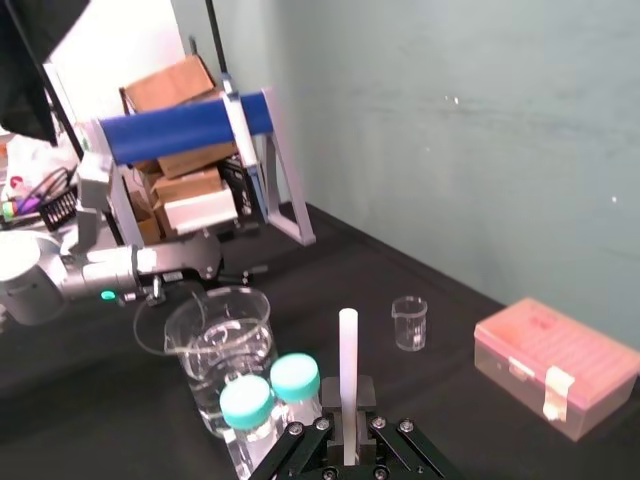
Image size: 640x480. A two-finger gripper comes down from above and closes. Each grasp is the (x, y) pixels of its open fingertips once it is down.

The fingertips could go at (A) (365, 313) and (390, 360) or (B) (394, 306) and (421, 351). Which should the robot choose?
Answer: B

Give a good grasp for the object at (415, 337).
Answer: [[383, 326], [436, 327]]

